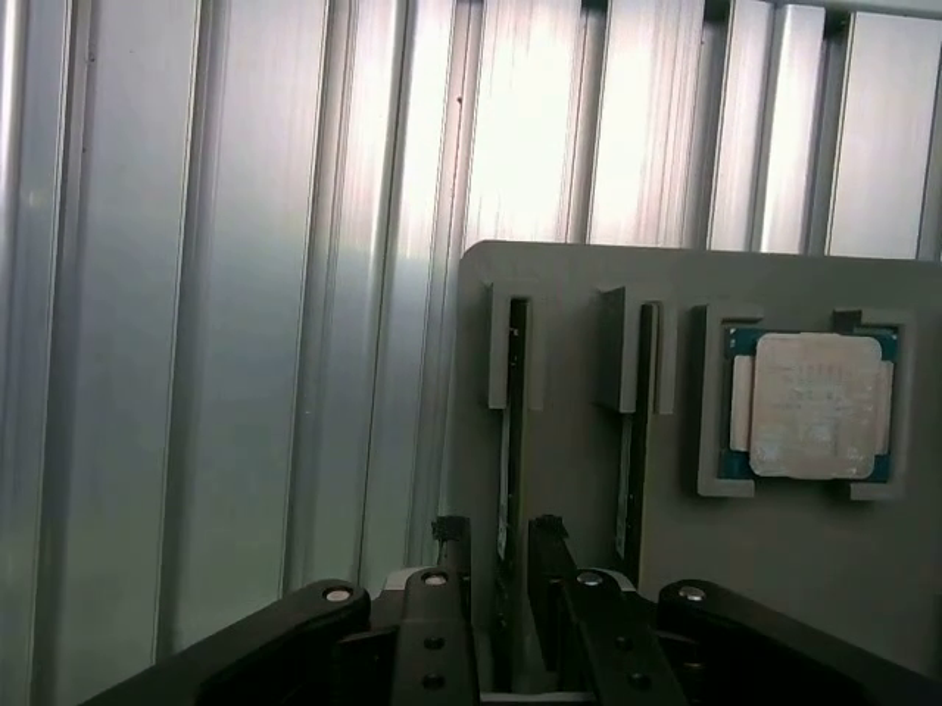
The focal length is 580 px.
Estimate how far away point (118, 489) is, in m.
0.18
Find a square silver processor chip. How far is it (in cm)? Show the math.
Pixel: (819, 411)
Endpoints: (733, 400), (888, 411)
Size in pixels = √((888 − 733)² + (411 − 400)²) = 155 px
True size ≈ 4.8 cm
Distance = focal length × true size / size in pixels = 580 × 4.8 / 155 = 18.0 cm
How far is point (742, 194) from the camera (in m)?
0.19
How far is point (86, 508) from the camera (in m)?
0.18
